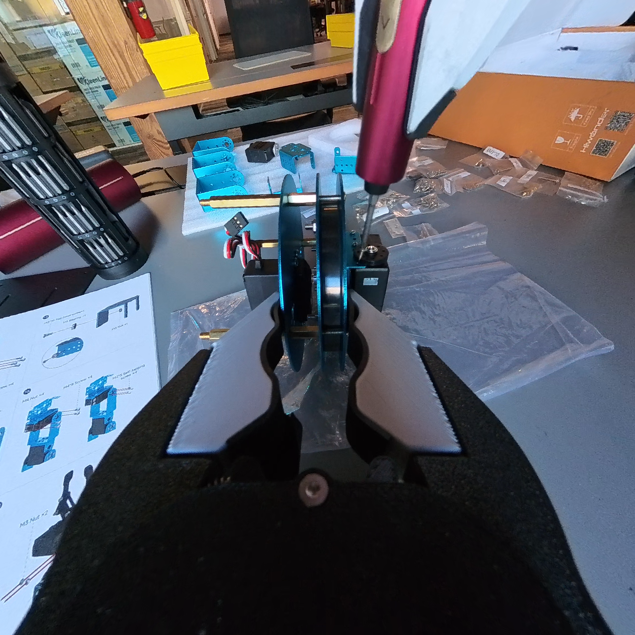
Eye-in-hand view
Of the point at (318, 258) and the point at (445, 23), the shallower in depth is the point at (445, 23).
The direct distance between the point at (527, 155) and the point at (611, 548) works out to 16.4 in.
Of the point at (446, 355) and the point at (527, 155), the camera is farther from the point at (527, 155).
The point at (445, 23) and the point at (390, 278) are 7.6 in apart.
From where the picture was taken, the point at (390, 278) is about 9.9 in away.
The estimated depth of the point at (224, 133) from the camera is 91.1 in.
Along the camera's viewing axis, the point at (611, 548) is 4.9 in out.
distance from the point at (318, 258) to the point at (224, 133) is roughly 110.9 in
